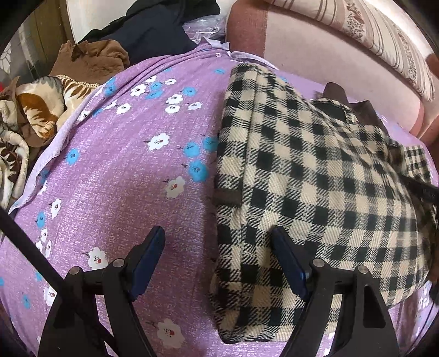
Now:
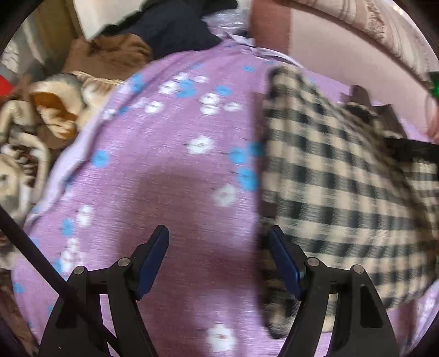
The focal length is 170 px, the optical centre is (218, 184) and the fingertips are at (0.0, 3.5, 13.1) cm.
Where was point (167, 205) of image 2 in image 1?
[124, 196]
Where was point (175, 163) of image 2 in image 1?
[135, 158]
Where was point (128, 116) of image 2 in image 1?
[100, 116]
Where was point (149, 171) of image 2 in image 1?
[112, 166]
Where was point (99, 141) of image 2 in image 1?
[73, 140]
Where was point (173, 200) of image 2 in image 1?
[130, 193]
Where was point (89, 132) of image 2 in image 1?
[64, 131]
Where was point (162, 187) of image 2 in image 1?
[122, 180]
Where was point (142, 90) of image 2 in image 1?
[115, 93]
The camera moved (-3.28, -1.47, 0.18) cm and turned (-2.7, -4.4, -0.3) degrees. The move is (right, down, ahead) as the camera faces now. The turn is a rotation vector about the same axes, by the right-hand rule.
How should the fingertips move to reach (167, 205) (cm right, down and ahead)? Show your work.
Same point in image 1: (124, 196)
Lens distortion: too large to triangulate
Depth ~ 15.2 cm
Right of the camera = (x - centre x) * depth / focal length = (167 - 218) * 15.2 / 170 = -4.6 cm
Down from the camera = (y - centre y) * depth / focal length = (205 - 184) * 15.2 / 170 = 1.9 cm
From the fingertips = (right, down, depth) - fingertips = (-4.6, 1.9, 15.2) - (0.0, 3.5, 13.1) = (-4.6, -1.6, 2.1) cm
If I closed now, would that point be between the fingertips? no
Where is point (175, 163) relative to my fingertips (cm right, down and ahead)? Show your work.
Same point in image 1: (135, 158)
Lens distortion: too large to triangulate
Depth ~ 17.1 cm
Right of the camera = (x - centre x) * depth / focal length = (175 - 218) * 17.1 / 170 = -4.3 cm
Down from the camera = (y - centre y) * depth / focal length = (163 - 184) * 17.1 / 170 = -2.1 cm
From the fingertips = (right, down, depth) - fingertips = (-4.3, -2.1, 17.1) - (0.0, 3.5, 13.1) = (-4.3, -5.6, 4.0) cm
If I closed now, would that point be between the fingertips? no
